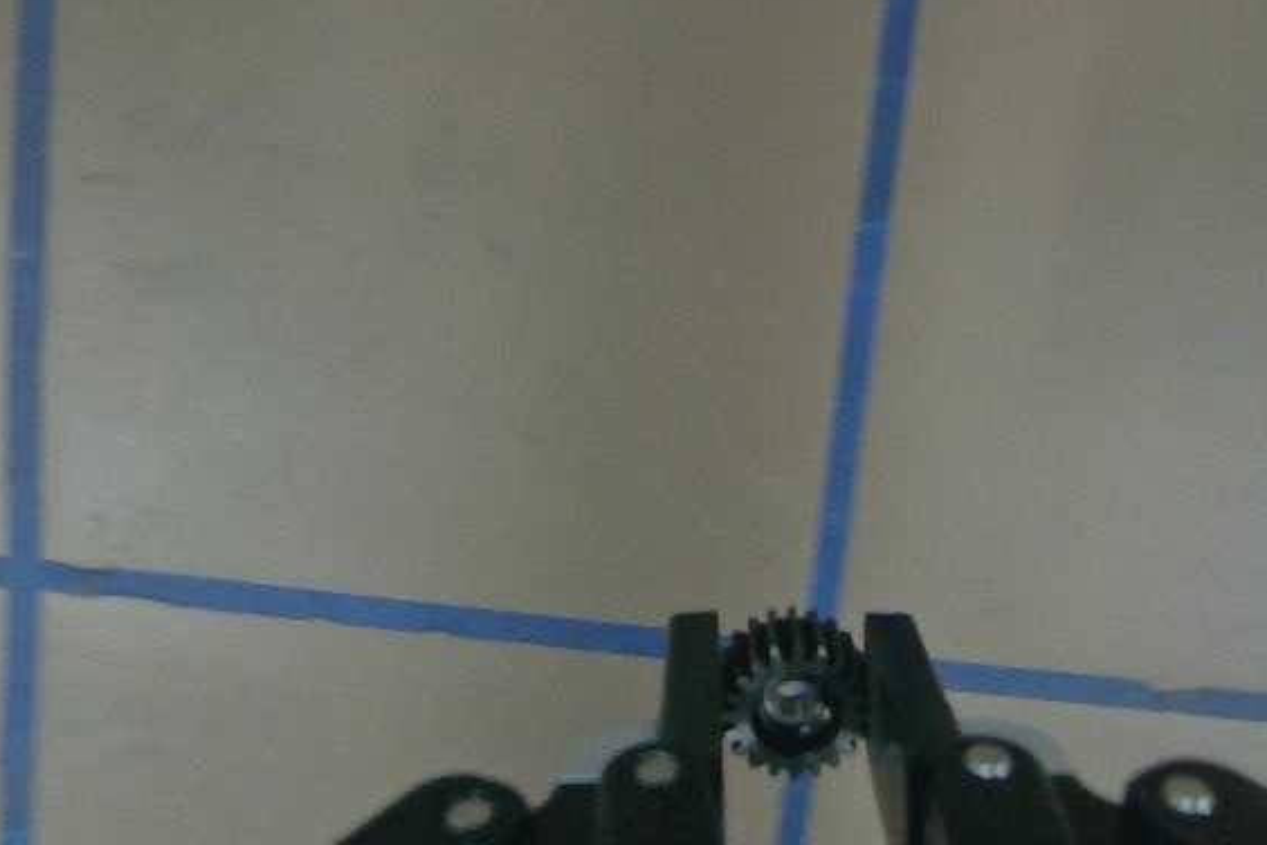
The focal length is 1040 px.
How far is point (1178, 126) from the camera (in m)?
0.30
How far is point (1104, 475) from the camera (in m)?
0.32
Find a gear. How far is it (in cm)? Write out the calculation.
Location: (791, 670)
Endpoints: (791, 610), (797, 774)
Apparent size = sqrt((797 - 791)^2 + (774 - 610)^2) = 164 px
Physical size: about 2.3 cm
Depth = focal length * physical size / apparent size = 1040 * 2.3 / 164 = 14.6 cm
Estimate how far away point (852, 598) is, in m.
0.32
